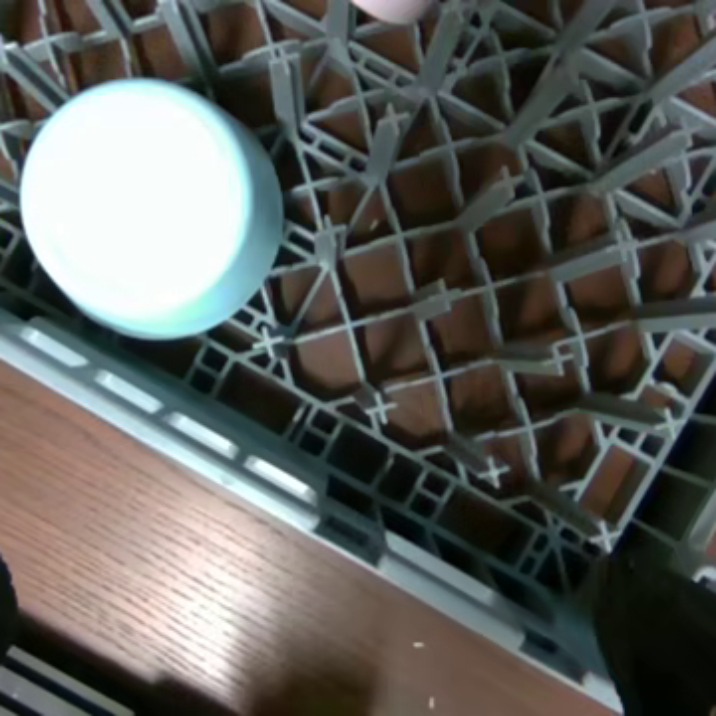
Operator: What's the depth of the light blue bowl at column 154, row 205 in this frame? [centimetres] No need to be exact. Answer in a sentence.
Robot: The light blue bowl at column 154, row 205 lies at roughly 27 cm from the camera.
Operator: Looking at the picture, what's the actual width of the light blue bowl at column 154, row 205? [centimetres] No need to be exact. Answer in a sentence.
Robot: To grasp the light blue bowl at column 154, row 205, the gripper must open about 11 cm.
Operator: For this image, determine the depth of the rack at column 492, row 398. [centimetres] No need to be exact. Answer in a sentence.
Robot: In this image, the depth of the rack at column 492, row 398 is roughly 35 cm.
